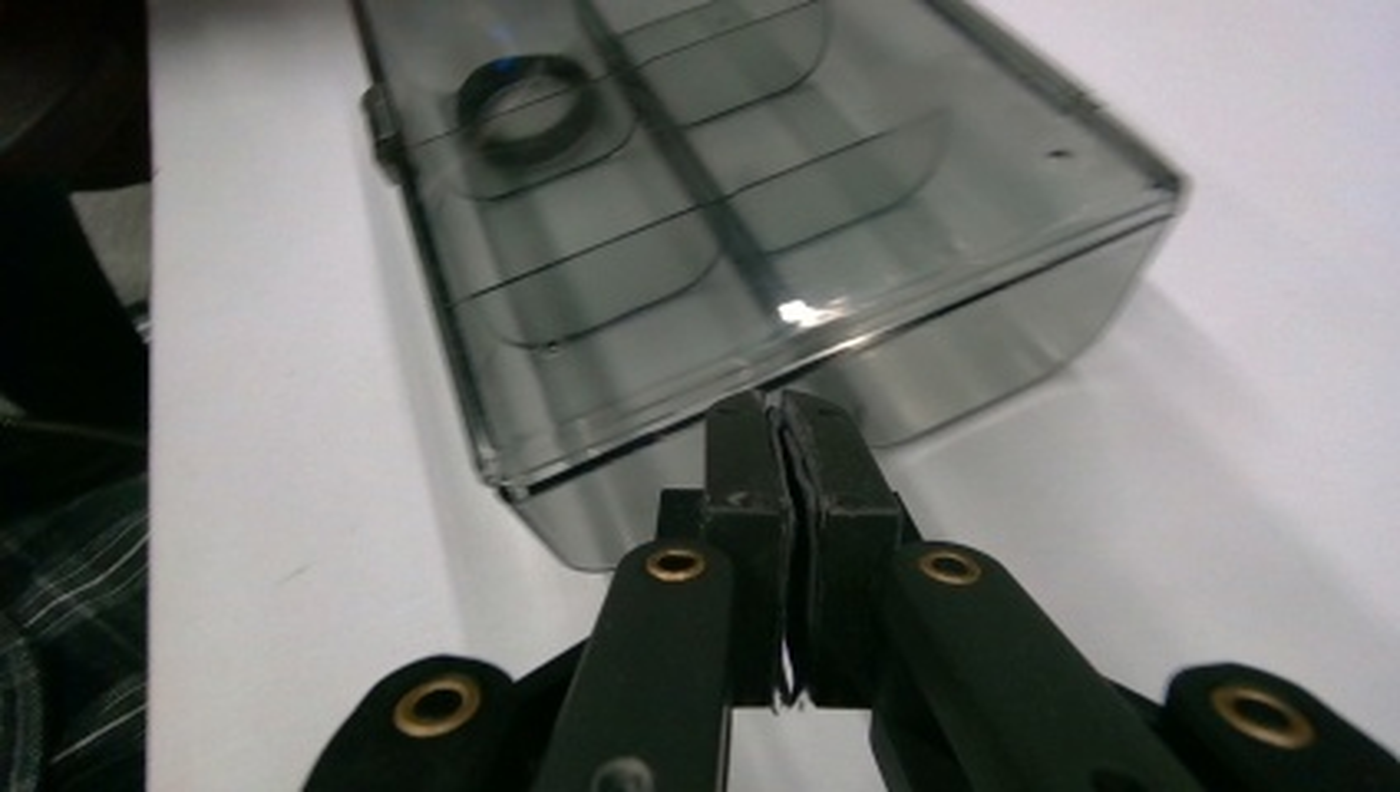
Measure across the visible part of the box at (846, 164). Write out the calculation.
Real size ~ 12.7 cm
Edges: (433, 300), (1076, 89)
Size in pixels = sqrt((1076 - 433)**2 + (300 - 89)**2) = 677 px
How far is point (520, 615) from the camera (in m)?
0.143
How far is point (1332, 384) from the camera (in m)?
0.148
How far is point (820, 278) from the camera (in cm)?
17.9
